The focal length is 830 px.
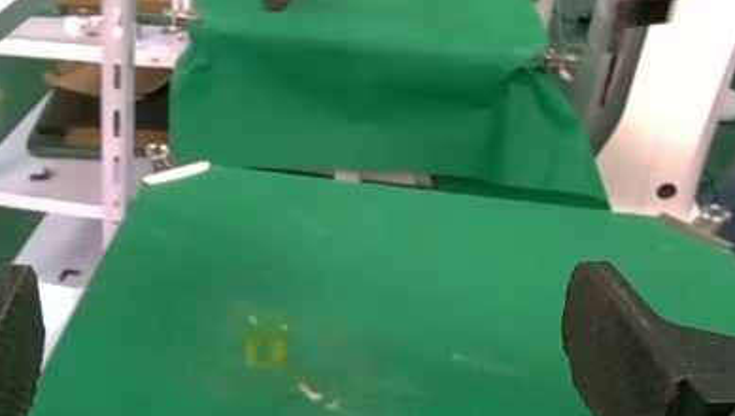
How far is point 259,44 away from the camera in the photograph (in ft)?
4.237

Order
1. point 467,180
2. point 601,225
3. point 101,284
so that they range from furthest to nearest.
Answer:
point 467,180, point 601,225, point 101,284

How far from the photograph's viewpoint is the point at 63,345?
1.990 ft

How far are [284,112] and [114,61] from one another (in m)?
0.650

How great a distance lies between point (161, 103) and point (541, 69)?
769mm

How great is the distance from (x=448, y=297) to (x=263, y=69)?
70.1cm

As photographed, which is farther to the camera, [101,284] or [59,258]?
[59,258]

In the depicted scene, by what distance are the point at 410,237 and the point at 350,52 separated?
59.1 cm

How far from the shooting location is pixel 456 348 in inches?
26.43

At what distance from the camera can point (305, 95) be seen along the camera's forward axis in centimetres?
135.5

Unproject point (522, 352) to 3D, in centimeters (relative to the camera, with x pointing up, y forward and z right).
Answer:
(-11.6, 68.0, 12.1)

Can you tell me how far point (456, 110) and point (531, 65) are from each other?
137mm

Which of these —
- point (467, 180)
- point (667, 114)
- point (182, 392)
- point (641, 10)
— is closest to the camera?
point (641, 10)

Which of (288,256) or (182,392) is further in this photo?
(288,256)

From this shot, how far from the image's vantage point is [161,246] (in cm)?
73.6

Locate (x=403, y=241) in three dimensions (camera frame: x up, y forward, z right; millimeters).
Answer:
(-32, 798, 31)

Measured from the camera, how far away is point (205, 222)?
2.554 ft

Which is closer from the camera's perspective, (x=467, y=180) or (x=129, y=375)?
(x=129, y=375)

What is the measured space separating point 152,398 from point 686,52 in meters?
1.561

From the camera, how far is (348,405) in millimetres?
601

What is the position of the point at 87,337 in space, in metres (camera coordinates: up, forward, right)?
(-0.101, 0.616, -0.219)

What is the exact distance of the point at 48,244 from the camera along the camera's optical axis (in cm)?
193.7

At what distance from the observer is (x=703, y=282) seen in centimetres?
80.5
